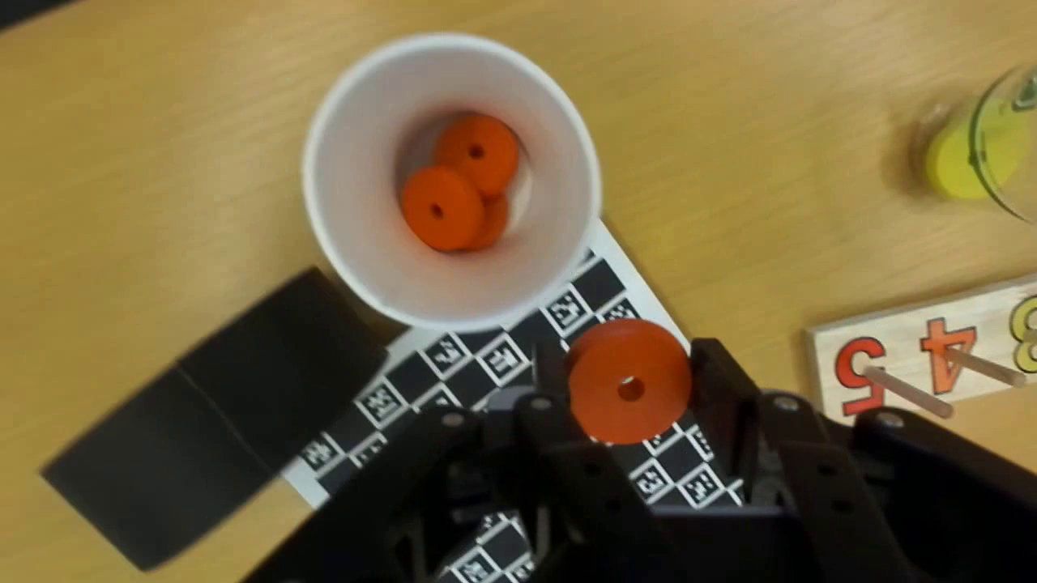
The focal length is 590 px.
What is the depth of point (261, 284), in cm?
29.5
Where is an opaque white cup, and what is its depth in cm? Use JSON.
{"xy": [433, 75], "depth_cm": 20.0}
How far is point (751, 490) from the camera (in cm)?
12.6
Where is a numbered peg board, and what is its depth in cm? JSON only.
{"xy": [981, 322], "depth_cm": 29.9}
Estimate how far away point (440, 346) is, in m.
0.290
